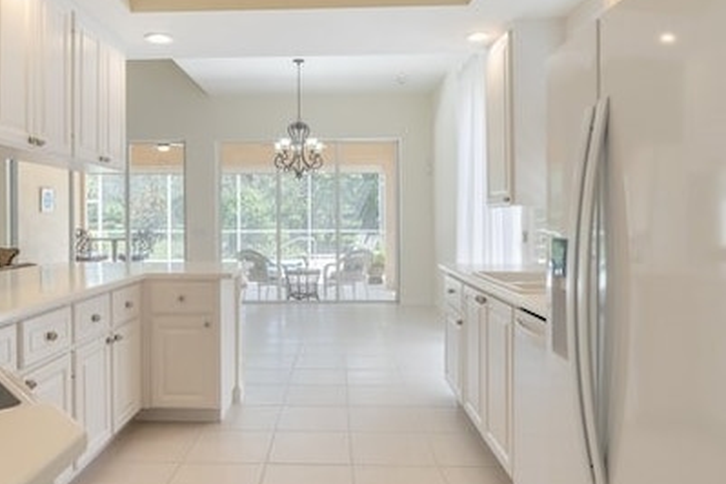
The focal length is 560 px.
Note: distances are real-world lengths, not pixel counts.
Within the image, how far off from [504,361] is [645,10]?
1.66m

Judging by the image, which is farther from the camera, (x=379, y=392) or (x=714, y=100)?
(x=379, y=392)

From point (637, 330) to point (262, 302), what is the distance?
7.50 meters

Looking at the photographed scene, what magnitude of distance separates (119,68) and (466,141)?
376 centimetres

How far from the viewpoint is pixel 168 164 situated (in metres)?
8.36

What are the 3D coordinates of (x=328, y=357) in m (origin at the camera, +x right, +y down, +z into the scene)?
(-0.34, 1.04, 5.09)

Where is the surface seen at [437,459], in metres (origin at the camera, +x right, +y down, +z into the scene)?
(0.36, 1.12, 2.98)

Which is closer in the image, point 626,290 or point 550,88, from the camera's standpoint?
point 626,290

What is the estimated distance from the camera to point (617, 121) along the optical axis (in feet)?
4.03

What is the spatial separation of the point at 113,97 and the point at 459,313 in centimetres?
267

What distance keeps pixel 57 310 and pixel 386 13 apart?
2.37 m

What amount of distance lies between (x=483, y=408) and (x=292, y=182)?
626 centimetres

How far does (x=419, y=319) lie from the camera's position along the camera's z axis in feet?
23.4

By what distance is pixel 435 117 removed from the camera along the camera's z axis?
26.8ft

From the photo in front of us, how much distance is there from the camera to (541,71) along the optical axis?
351 cm

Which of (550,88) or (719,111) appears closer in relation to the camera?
(719,111)

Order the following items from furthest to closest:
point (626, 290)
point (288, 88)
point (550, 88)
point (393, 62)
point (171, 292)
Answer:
point (288, 88), point (393, 62), point (171, 292), point (550, 88), point (626, 290)

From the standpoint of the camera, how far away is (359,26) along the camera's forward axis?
3.45m

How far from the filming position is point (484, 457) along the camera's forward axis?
119 inches

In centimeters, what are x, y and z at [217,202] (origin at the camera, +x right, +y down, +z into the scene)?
(-213, -57, 788)

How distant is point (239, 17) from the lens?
3.20 m

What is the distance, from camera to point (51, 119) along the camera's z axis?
2789 millimetres

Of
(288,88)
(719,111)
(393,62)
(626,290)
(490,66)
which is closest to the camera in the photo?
(719,111)
